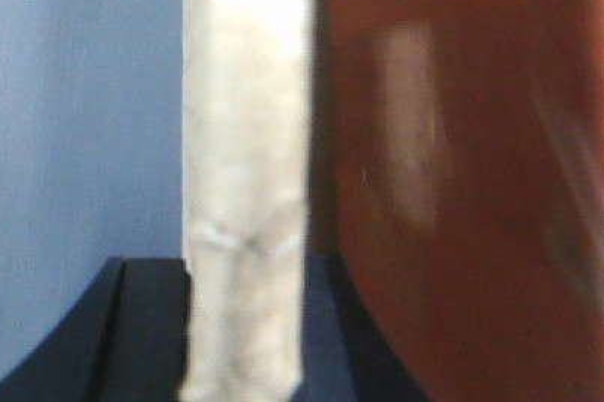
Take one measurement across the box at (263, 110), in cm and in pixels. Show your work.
Actual size ~ 1.6 cm
Endpoints: (184, 110), (308, 111)
Apparent size = sqrt((308 - 184)**2 + (111 - 110)**2) = 124 px
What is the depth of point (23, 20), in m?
0.393
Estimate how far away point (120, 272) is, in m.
0.111
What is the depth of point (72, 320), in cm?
9.9
